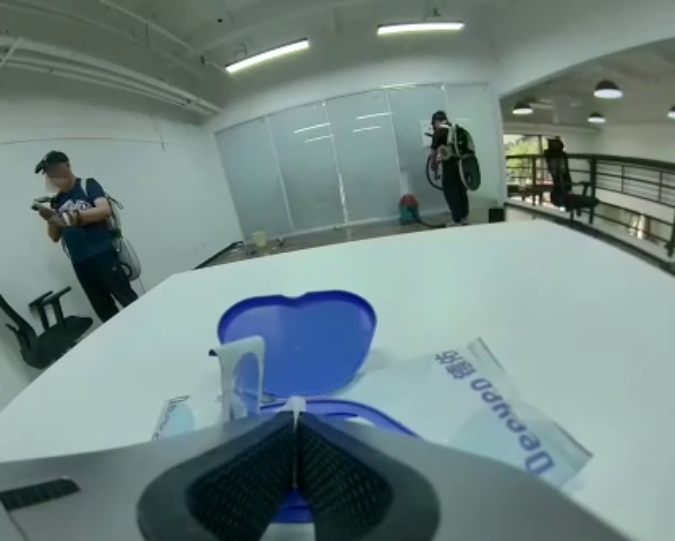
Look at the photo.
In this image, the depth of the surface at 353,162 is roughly 4.38 m.
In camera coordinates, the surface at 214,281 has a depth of 0.44 m.
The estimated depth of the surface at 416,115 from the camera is 4.04 m.
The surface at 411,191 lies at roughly 4.50 m from the camera.
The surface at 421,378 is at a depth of 0.14 m.
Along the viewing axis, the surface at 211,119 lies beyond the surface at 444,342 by 3.87 m.
